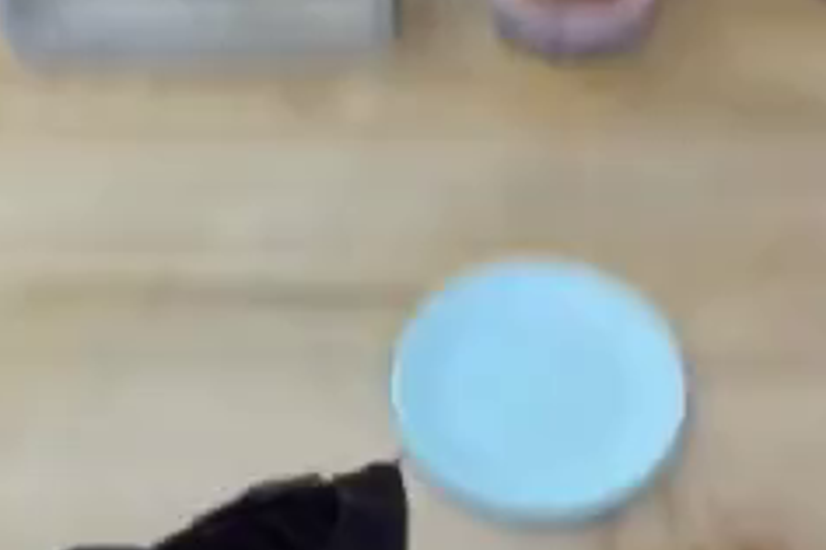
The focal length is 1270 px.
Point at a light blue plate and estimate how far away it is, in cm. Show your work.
Location: (544, 390)
Edge pixels: (390, 394), (684, 394)
Size in the image = 684 - 390 = 294 px
Real size: about 11.5 cm
Depth = focal length * real size / size in the image = 1270 * 11.5 / 294 = 49.7 cm
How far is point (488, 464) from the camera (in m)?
0.489
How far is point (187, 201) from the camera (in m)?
0.561
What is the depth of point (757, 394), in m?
0.505
